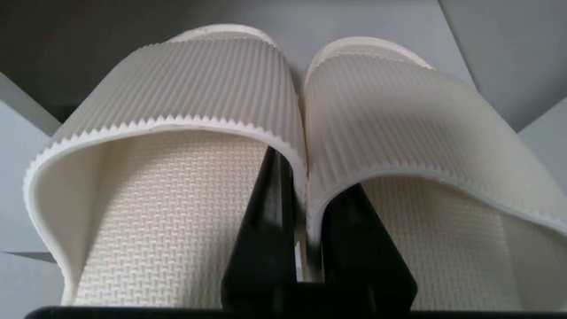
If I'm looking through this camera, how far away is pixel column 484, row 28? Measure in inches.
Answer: Approximately 7.8 inches
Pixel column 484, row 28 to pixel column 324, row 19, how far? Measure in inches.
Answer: Approximately 4.5 inches
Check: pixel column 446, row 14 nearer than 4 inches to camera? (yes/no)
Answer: No
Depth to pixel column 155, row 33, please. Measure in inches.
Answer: Approximately 10.0 inches
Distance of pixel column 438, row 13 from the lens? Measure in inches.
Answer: Approximately 9.6 inches
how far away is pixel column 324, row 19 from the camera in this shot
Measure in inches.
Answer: Approximately 9.4 inches
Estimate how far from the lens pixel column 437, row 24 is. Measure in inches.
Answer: Approximately 9.4 inches
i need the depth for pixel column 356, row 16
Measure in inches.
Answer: Approximately 9.5 inches
